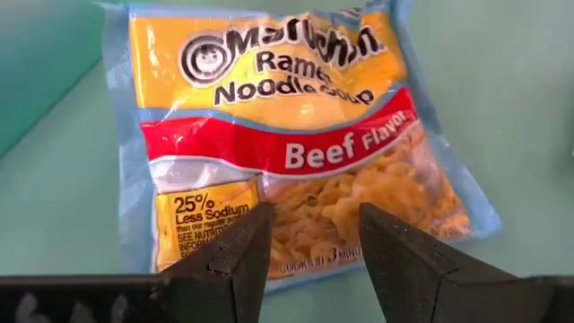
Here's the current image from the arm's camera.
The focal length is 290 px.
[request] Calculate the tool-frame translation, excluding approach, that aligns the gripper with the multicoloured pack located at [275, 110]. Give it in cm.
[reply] Left by 1.5 centimeters / up by 3.7 centimeters
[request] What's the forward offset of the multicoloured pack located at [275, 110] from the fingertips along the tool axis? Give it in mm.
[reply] 9 millimeters
